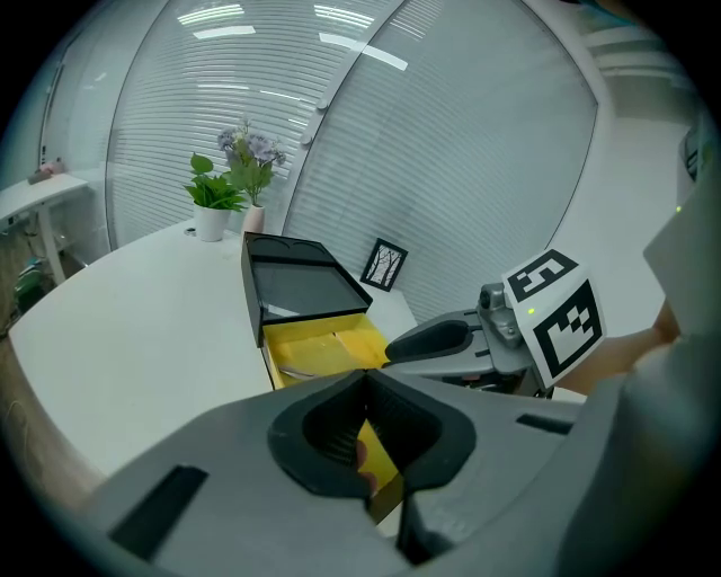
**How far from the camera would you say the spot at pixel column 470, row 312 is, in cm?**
roughly 17.2 cm

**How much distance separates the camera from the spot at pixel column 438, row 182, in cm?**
roughly 46.4 cm

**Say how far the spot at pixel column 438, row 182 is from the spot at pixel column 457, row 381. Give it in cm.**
roughly 56.3 cm

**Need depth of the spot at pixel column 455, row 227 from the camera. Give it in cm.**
roughly 53.8 cm

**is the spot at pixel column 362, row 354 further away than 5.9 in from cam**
yes

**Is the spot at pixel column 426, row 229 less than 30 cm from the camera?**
no

